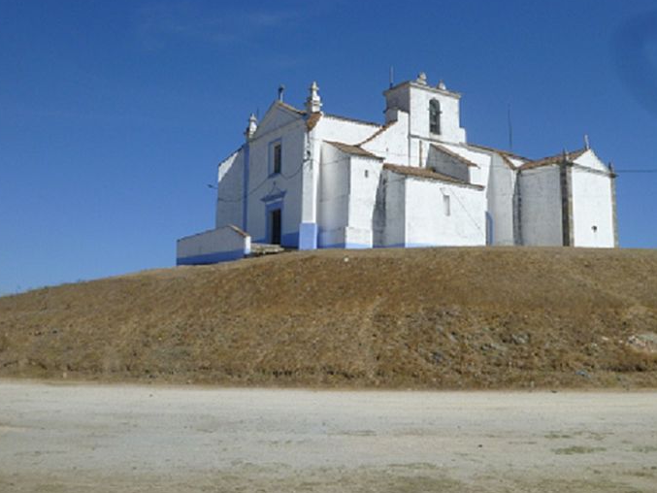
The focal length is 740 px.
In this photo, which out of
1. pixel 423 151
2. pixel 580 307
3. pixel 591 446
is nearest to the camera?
pixel 591 446

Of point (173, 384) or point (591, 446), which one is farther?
point (173, 384)

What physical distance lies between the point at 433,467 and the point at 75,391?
1237 centimetres

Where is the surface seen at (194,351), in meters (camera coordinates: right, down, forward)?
(-4.06, 3.19, 22.92)

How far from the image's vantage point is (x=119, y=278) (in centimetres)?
3503

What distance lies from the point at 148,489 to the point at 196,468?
109 cm

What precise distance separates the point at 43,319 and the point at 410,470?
23.8m

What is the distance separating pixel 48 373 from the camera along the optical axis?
23190mm

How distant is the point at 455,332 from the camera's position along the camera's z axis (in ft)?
72.2

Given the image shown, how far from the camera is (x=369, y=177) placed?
1537 inches

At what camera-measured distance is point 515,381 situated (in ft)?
62.2

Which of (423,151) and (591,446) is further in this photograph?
(423,151)

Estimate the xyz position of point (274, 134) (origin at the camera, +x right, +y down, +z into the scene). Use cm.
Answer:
(-318, -658, 4326)

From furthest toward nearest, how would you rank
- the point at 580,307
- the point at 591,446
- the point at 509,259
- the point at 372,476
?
the point at 509,259, the point at 580,307, the point at 591,446, the point at 372,476

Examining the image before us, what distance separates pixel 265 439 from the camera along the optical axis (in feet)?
35.3

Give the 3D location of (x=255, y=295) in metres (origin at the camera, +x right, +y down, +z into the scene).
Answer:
(-2.67, 1.79, 27.52)

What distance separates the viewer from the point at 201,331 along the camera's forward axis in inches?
972

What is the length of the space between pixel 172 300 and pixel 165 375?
750 centimetres

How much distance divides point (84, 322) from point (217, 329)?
609 centimetres

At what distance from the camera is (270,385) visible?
19.7m

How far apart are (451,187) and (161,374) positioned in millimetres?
22093

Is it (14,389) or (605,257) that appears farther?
(605,257)

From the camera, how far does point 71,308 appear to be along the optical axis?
30183mm
